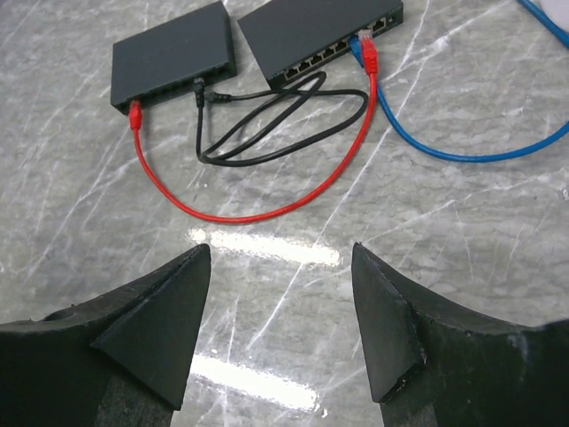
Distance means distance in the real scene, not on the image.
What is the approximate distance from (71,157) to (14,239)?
124mm

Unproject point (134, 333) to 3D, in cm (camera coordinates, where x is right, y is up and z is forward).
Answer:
(-3.6, -2.8, 8.1)

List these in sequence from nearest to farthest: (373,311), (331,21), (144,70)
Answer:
(373,311) < (331,21) < (144,70)

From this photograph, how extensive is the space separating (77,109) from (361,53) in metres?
0.385

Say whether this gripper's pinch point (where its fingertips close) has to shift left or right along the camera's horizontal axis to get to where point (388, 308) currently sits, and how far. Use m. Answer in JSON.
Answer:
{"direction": "right", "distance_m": 0.031}

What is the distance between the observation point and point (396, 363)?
0.084 meters

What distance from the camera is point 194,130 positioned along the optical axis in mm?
407

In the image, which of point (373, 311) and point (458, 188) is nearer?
point (373, 311)

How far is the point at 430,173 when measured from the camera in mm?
315

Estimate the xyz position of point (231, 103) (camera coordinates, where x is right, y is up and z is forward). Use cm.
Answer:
(-6.9, 12.4, 40.2)

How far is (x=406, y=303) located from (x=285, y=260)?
0.248 metres

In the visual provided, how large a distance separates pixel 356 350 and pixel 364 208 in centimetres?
12.3

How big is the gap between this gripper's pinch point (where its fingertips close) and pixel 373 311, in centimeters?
5.3

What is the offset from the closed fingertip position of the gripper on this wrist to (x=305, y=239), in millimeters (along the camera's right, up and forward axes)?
(19, -8, 180)

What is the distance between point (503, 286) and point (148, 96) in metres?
0.421

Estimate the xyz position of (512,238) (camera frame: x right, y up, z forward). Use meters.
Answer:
(0.179, -0.022, 0.280)

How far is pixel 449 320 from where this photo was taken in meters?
0.072

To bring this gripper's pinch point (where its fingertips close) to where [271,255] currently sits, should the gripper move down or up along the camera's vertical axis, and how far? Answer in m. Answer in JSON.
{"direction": "down", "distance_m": 0.023}

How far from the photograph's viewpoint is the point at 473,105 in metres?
0.323

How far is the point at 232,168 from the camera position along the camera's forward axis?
376 mm

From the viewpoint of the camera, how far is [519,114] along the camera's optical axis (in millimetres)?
308

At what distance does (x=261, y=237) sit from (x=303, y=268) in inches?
2.07

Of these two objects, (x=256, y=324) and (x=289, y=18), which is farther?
(x=289, y=18)

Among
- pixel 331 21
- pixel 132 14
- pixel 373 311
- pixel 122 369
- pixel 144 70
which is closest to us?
pixel 122 369

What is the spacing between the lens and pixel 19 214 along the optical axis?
0.447 meters

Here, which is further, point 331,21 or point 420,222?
point 331,21

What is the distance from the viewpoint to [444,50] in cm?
34.8
